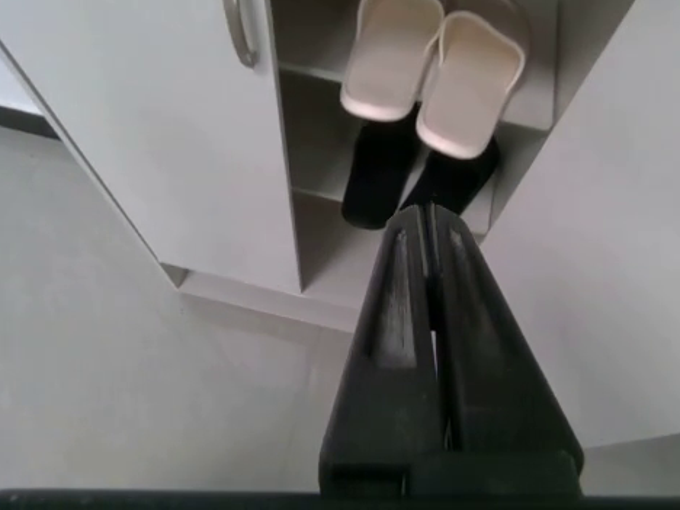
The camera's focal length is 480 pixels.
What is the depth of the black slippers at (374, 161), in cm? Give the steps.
Physical size ≈ 9.2 cm
Edge pixels: (354, 153), (409, 174)
Size in pixels = sqrt((409 - 354)^2 + (174 - 153)^2) = 59 px
Distance = focal length * physical size / size in pixels = 480 * 9.2 / 59 = 74.8 cm
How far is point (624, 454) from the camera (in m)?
1.005
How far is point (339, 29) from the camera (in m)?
0.567
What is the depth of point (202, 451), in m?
0.919
